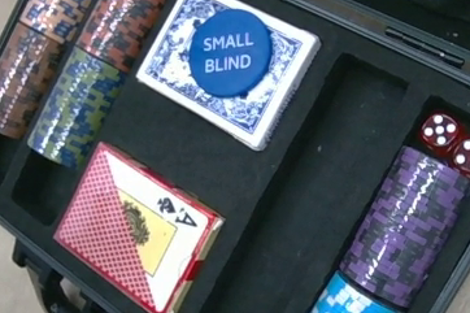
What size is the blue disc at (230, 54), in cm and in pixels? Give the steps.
Real size ~ 4.8 cm
Edge pixels: (230, 9), (230, 96)
Size in the image = 96 - 9 = 87 px
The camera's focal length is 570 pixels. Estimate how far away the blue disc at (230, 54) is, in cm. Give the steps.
Distance = focal length * real size / size in the image = 570 * 4.8 / 87 = 31.4 cm
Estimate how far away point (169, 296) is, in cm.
30.4
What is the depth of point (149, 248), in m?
0.311
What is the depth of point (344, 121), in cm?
31.0
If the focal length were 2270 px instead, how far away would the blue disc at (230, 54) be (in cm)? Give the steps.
Distance = focal length * real size / size in the image = 2270 * 4.8 / 87 = 125.2 cm
